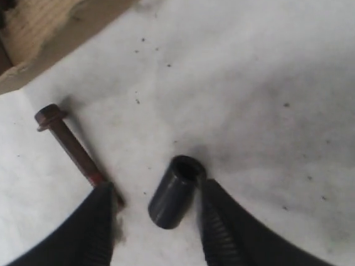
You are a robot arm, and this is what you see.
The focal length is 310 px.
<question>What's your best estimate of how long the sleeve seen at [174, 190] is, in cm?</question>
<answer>around 3.7 centimeters</answer>
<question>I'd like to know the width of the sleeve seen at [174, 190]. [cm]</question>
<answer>around 1.7 centimeters</answer>
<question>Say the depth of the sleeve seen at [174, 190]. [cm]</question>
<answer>around 13.7 centimeters</answer>
